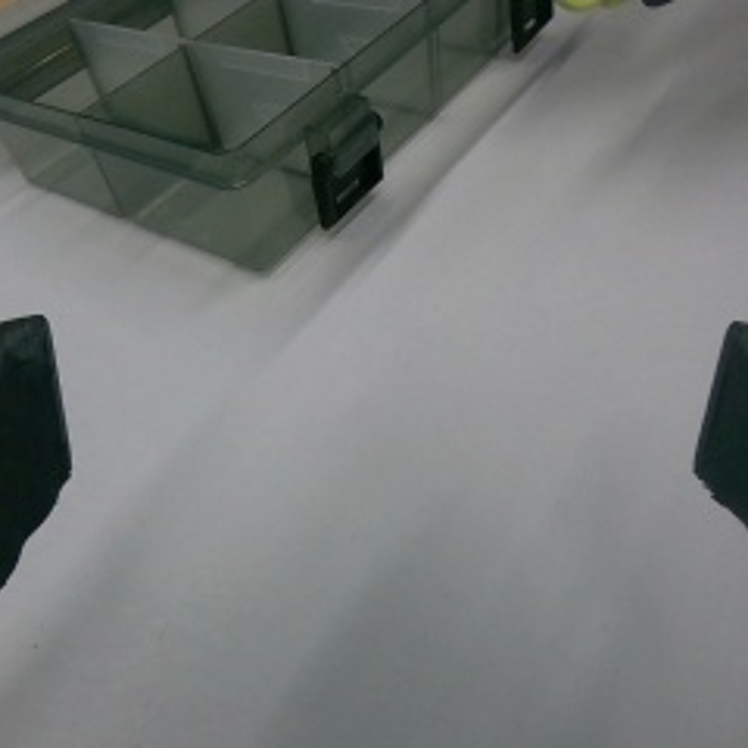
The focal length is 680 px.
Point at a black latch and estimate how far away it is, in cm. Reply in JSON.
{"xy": [344, 148], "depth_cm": 18.9}
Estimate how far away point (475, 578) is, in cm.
13.1
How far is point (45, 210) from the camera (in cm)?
24.5
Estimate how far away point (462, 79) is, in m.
0.248
